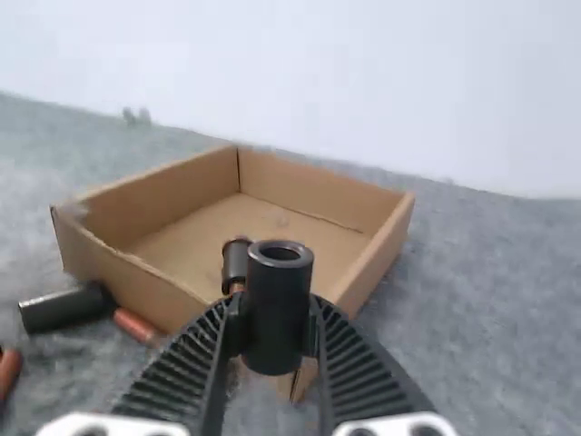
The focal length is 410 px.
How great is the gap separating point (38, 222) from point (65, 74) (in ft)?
0.989

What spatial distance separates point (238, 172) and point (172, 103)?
0.635 feet

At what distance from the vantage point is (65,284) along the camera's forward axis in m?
0.219

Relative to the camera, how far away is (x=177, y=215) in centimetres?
28.3

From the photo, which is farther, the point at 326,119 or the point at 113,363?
the point at 326,119

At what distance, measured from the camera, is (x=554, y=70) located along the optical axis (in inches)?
12.65

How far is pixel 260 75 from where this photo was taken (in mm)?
413

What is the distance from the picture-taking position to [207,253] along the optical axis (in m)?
0.252

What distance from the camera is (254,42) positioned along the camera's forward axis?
39.9cm

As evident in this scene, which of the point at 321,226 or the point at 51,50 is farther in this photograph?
the point at 51,50

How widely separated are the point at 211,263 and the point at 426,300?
123mm

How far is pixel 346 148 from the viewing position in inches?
16.33

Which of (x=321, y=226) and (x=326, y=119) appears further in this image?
(x=326, y=119)

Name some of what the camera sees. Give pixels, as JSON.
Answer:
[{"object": "black sleeve", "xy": [277, 272]}]

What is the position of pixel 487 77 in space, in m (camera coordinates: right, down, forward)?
(0.168, -0.114, 0.344)

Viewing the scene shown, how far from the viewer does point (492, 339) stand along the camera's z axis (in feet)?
0.652

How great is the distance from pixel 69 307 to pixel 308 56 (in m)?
0.299

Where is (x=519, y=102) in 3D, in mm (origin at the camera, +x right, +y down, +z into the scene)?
(194, -93, 343)
